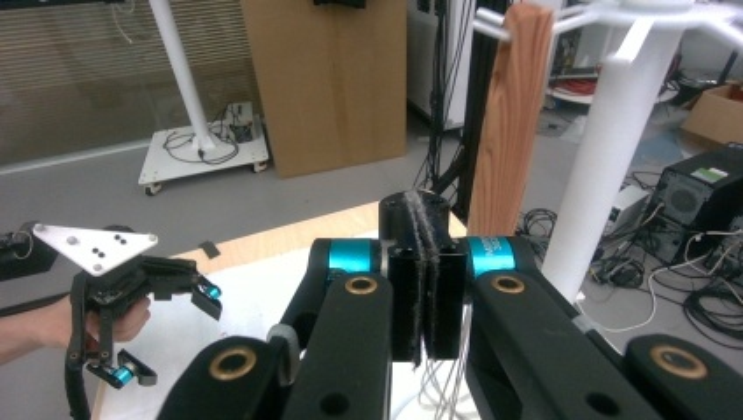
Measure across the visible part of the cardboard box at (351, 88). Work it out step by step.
Physical span: about 71.5 cm
Opposite edges: (260, 88), (405, 88)
Apparent span = 405 - 260 = 145 px
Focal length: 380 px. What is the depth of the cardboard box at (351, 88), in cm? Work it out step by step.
Distance = focal length * physical span / apparent span = 380 * 71.5 / 145 = 187.4 cm
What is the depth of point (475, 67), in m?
1.323
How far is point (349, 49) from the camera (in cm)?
175.3
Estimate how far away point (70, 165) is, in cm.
229.3
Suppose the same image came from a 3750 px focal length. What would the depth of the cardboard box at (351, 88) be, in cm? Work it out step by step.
Distance = focal length * physical span / apparent span = 3750 * 71.5 / 145 = 1849.1 cm
